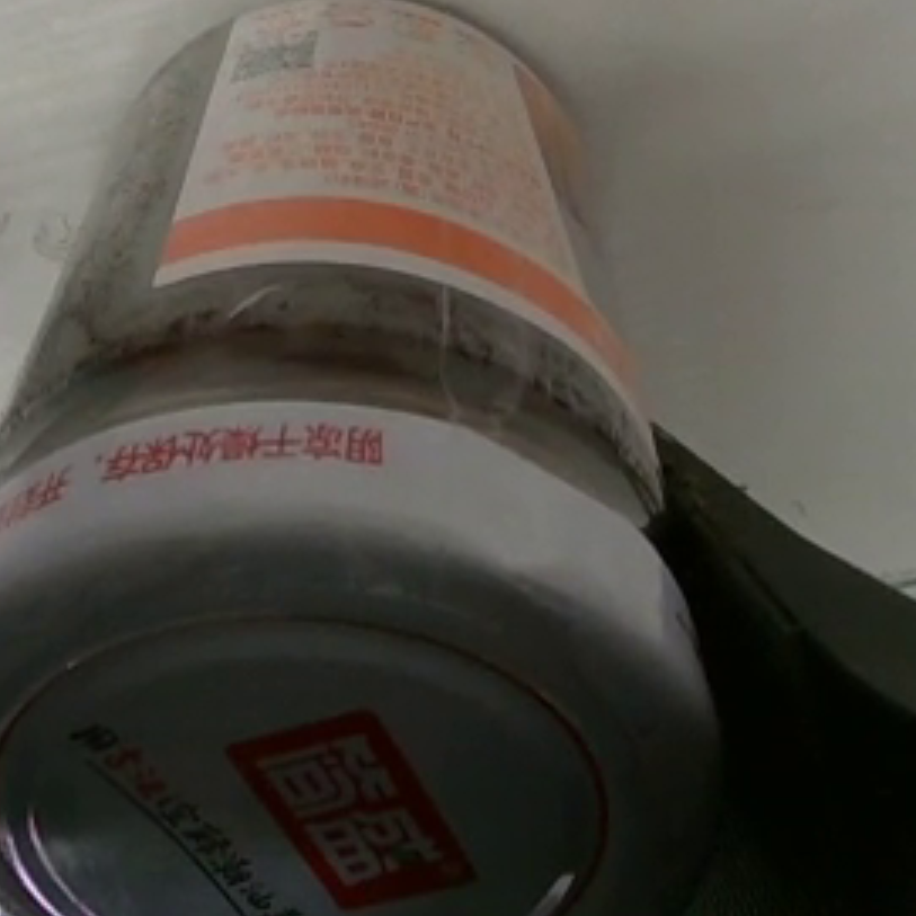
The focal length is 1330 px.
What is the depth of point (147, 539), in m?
0.083
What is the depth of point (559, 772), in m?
0.090
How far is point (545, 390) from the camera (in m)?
0.102
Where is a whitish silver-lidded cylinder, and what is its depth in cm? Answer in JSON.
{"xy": [299, 725], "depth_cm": 8.7}
